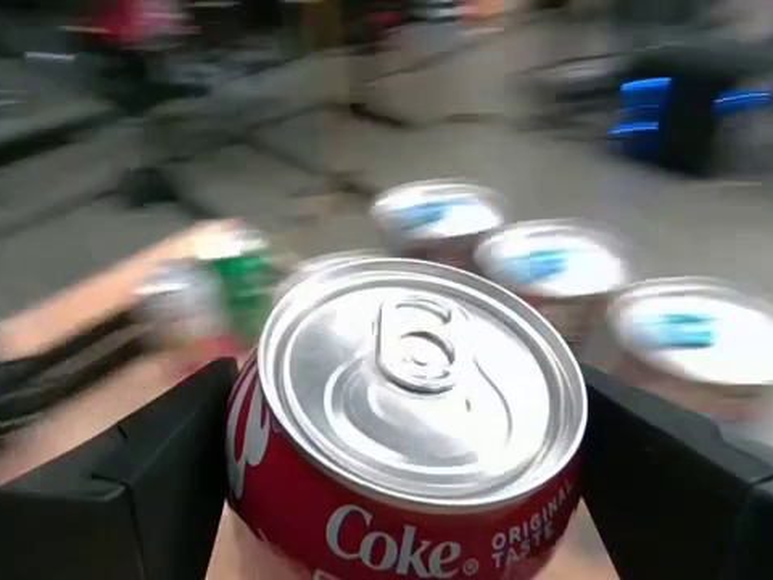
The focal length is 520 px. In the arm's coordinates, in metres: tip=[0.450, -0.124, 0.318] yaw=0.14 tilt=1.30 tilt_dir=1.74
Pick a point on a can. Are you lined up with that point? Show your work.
Can: at (409, 410)
Going straight down, the gripper lands at: (410, 377)
Gap right in the picture ≈ -0.001 m
Gap up in the picture ≈ -0.023 m
Picture right, in the arm's axes = (cos(yaw), sin(yaw)) = (cos(0.14), sin(0.14)) = (0.990, 0.140)
Picture up, in the arm's axes = (-sin(yaw), cos(yaw)) = (-0.140, 0.990)
Move = gap right · picture right + gap up · picture up = -0.001 · (0.990, 0.140) + (-0.023) · (-0.140, 0.990) = (0.002, -0.023) m
New position = tip + move = (0.450, -0.124) + (0.002, -0.023) = (0.452, -0.147) m
Length of the move = √(0.002² + (-0.023)²) = 0.023 m
Lined up (within 0.02 m)? 0.023 ≥ 0.02, so no
